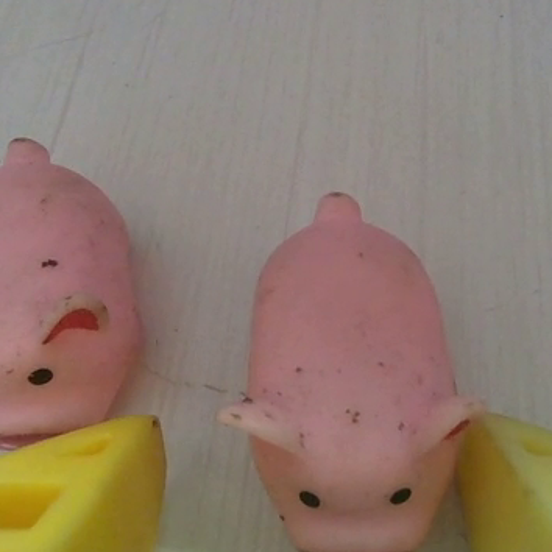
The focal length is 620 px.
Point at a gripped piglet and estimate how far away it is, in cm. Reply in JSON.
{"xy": [351, 414], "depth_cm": 7.3}
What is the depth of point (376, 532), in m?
0.078
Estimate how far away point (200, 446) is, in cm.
10.0
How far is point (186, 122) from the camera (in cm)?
13.3
